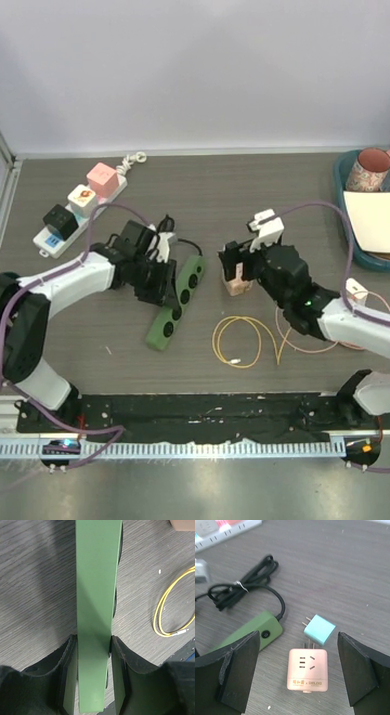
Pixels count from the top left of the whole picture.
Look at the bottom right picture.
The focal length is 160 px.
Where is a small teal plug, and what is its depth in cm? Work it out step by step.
Location: (319, 629)
Endpoints: (308, 623), (329, 636)
Size in pixels = sqrt((329 - 308)^2 + (636 - 623)^2) = 25 px
Actual size: about 4.3 cm
Depth = focal length * actual size / size in pixels = 160 * 4.3 / 25 = 27.5 cm
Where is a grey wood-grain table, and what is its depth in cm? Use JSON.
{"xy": [382, 573], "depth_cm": 35.1}
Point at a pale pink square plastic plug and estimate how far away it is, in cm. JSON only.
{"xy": [307, 669], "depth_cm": 22.0}
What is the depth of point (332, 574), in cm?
35.9
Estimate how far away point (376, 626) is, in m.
0.299
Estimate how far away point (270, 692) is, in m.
0.264
